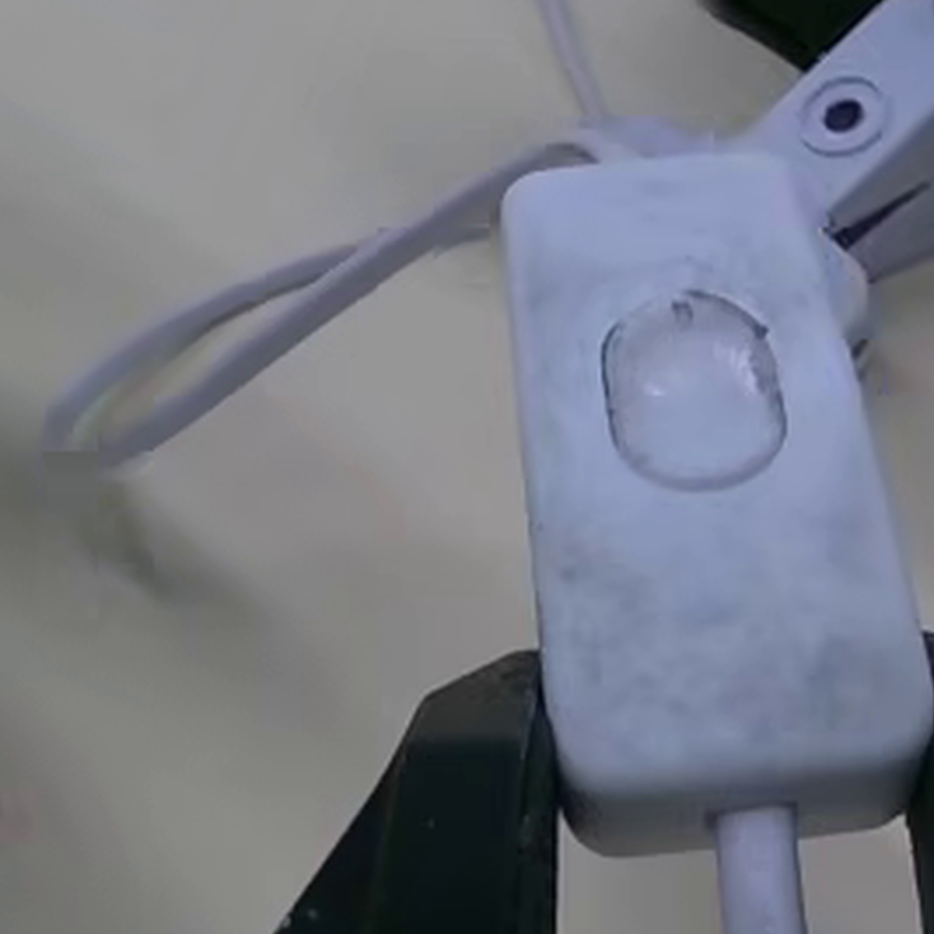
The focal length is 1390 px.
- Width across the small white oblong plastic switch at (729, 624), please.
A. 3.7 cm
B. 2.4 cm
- B.
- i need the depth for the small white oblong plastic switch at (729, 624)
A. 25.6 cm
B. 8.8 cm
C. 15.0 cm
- B.
